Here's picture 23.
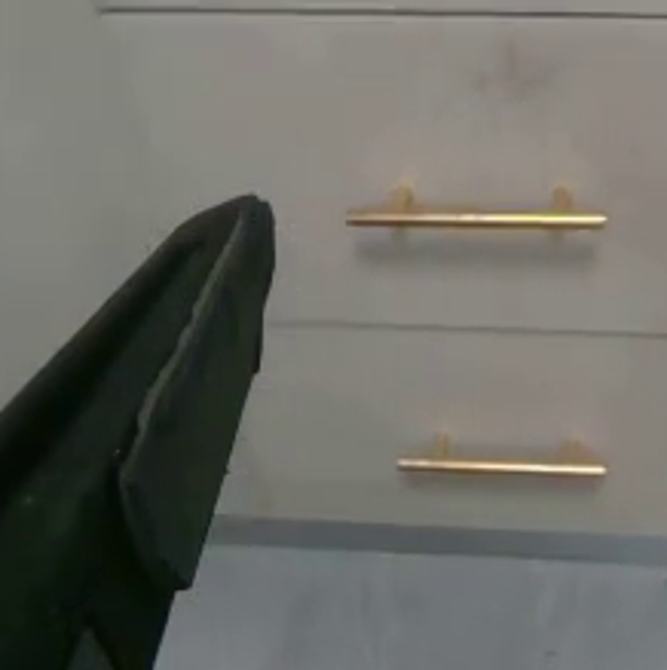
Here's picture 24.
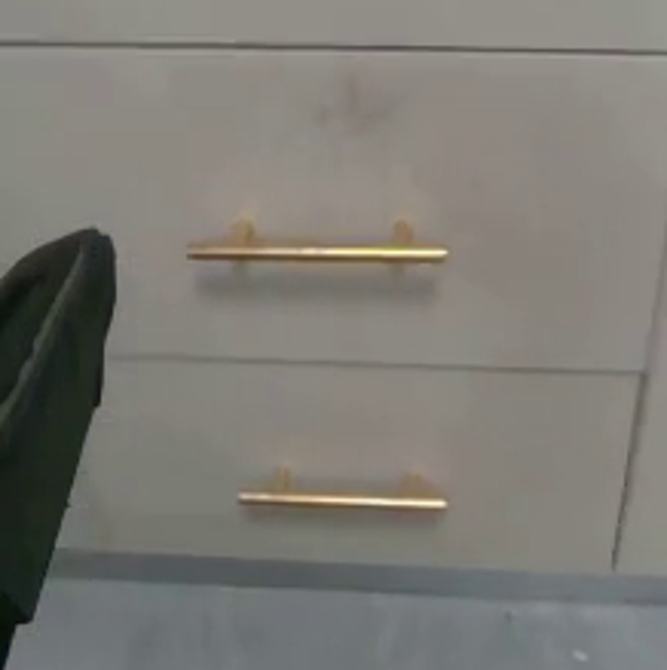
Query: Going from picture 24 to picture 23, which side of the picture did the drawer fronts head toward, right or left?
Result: right
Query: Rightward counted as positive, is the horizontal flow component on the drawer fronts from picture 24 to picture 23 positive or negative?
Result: positive
